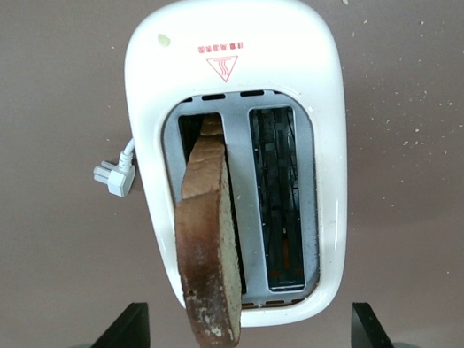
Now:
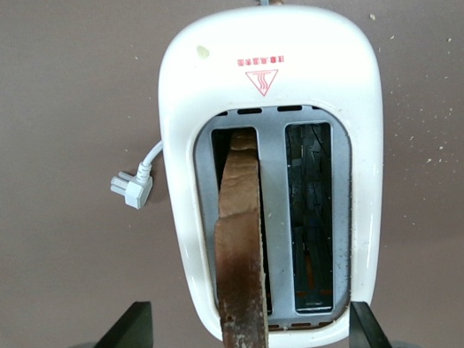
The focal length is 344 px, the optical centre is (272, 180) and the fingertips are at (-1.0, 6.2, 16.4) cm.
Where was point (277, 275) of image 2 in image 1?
[249, 256]
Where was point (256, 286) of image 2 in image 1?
[214, 262]
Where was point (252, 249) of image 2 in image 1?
[211, 227]
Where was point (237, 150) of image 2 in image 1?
[206, 136]
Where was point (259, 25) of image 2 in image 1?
[218, 12]
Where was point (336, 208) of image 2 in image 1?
[302, 189]
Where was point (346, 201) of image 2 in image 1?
[311, 182]
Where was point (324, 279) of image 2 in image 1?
[298, 259]
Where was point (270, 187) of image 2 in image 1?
[237, 170]
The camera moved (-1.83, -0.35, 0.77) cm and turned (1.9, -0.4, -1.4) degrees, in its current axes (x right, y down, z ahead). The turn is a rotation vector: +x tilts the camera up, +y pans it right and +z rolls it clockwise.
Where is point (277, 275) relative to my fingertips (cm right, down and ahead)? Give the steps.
Match in image 1: (249, 256)
Lens distortion: small
With the camera's turn undone = (249, 256) rotated by (-1.9, 0.4, 1.4) degrees = (249, 267)
Parallax in x = 249 - 277 = -28 px
Pixels from centre = 249 - 272 = -23 px
Depth = (focal length * move right - pixels from centre * move ahead) / parallax = (344 * (-1.83) - (-23) * 0.77) / (-28) = (-629.52 - (-17.71)) / (-28) = -611.81 / (-28) = 21.9 cm
Right of the camera = (x - centre x) * depth / focal length = (277 - 272) * 21.9 / 344 = 0.3 cm
Down from the camera = (y - centre y) * depth / focal length = (275 - 180) * 21.9 / 344 = 6.0 cm
From the fingertips = (right, down, depth) - fingertips = (0.3, 6.0, 21.9) - (-1.0, 6.2, 16.4) = (1.3, -0.2, 5.5) cm
Between the fingers? no
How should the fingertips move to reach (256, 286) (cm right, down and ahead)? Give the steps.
Match in image 1: (214, 262)
Lens distortion: small
With the camera's turn undone = (214, 262) rotated by (-1.9, 0.4, 1.4) degrees = (214, 273)
Parallax in x = 214 - 256 = -42 px
Pixels from centre = 214 - 272 = -58 px
Depth = (focal length * move right - pixels from centre * move ahead) / parallax = (344 * (-1.83) - (-58) * 0.77) / (-42) = (-629.52 - (-44.66)) / (-42) = -584.86 / (-42) = 13.9 cm
Right of the camera = (x - centre x) * depth / focal length = (256 - 272) * 13.9 / 344 = -0.6 cm
Down from the camera = (y - centre y) * depth / focal length = (286 - 180) * 13.9 / 344 = 4.3 cm
From the fingertips = (right, down, depth) - fingertips = (-0.6, 4.3, 13.9) - (-1.0, 6.2, 16.4) = (0.4, -1.9, -2.5) cm
Between the fingers? no
